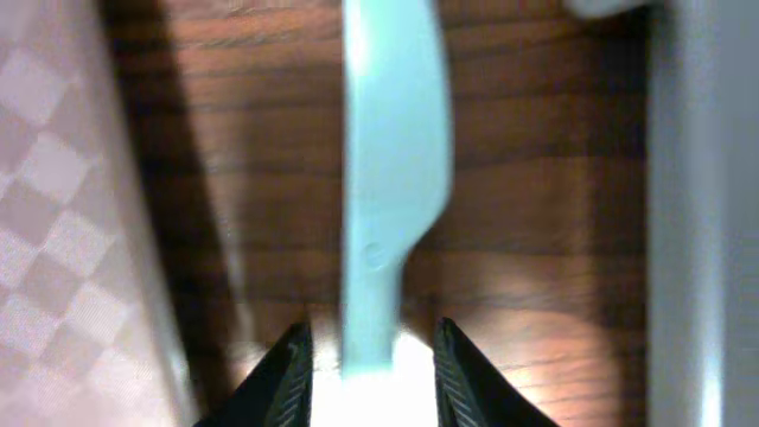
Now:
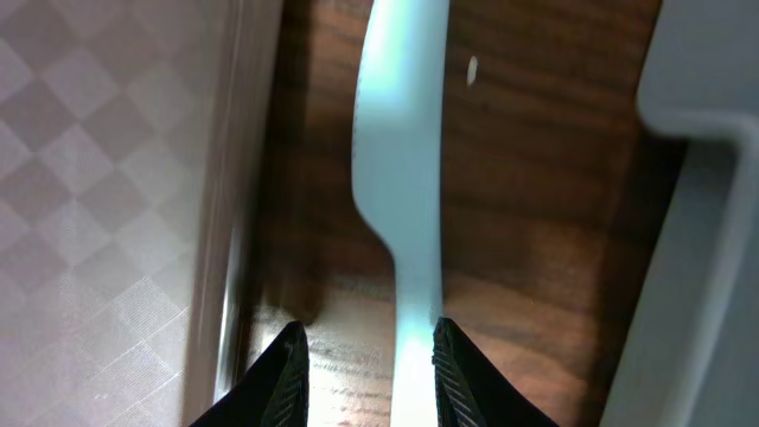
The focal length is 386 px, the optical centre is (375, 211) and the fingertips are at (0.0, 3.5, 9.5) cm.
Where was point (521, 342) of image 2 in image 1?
[524, 306]
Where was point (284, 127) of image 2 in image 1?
[172, 160]
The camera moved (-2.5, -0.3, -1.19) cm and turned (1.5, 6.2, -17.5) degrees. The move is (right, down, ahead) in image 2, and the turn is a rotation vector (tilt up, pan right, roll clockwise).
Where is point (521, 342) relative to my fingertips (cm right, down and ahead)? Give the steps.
Same point in image 1: (524, 306)
Lens distortion: small
With the camera's turn undone = (524, 306) rotated by (-1.5, -6.2, 17.5) degrees = (444, 347)
Shift in x = 444 - 521 = -77 px
Pixels from centre = 444 - 375 = 69 px
Depth = (focal length · move right - pixels from centre · move ahead) / shift = (386 · (-2.5) - 69 · (-1.19)) / (-77) = (-965 - (-82.11)) / (-77) = -882.89 / (-77) = 11.5 cm
Right of the camera = (x - centre x) · depth / focal length = (521 - 375) · 11.5 / 386 = 4.3 cm
Down from the camera = (y - centre y) · depth / focal length = (342 - 211) · 11.5 / 386 = 3.9 cm
Offset = (right, down, depth) - fingertips = (4.3, 3.9, 11.5) - (0.0, 3.5, 9.5) = (4.3, 0.4, 2.0) cm
Would closing now pinch that exact spot? no
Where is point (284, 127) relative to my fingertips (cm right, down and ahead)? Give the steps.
Same point in image 1: (172, 160)
Lens distortion: small
With the camera's turn undone = (172, 160) rotated by (-1.5, -6.2, 17.5) degrees = (143, 99)
Shift in x = 143 - 284 = -141 px
Pixels from centre = 143 - 375 = -232 px
Depth = (focal length · move right - pixels from centre · move ahead) / shift = (386 · (-2.5) - (-232) · (-1.19)) / (-141) = (-965 - 276.08) / (-141) = -1241.08 / (-141) = 8.8 cm
Right of the camera = (x - centre x) · depth / focal length = (284 - 375) · 8.8 / 386 = -2.1 cm
Down from the camera = (y - centre y) · depth / focal length = (127 - 211) · 8.8 / 386 = -1.9 cm
Offset = (right, down, depth) - fingertips = (-2.1, -1.9, 8.8) - (0.0, 3.5, 9.5) = (-2.1, -5.4, -0.7) cm
Would closing now pinch that exact spot? no
